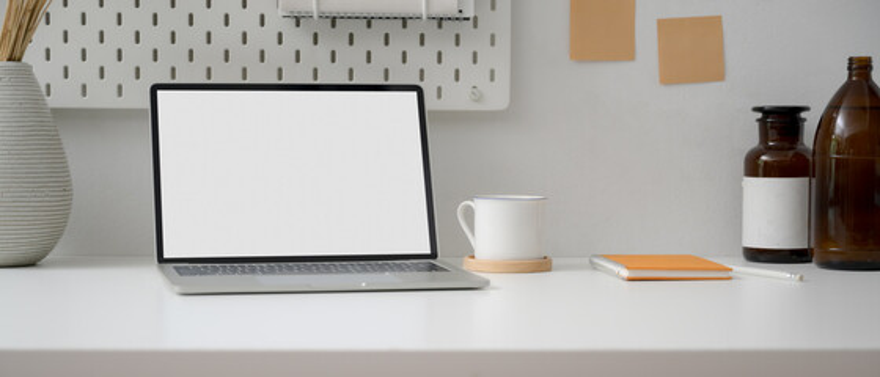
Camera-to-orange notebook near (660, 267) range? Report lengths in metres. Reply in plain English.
It's about 1.40 metres away.
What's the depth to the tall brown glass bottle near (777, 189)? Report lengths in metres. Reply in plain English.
Roughly 1.52 metres.
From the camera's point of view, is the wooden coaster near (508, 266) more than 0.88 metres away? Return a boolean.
True
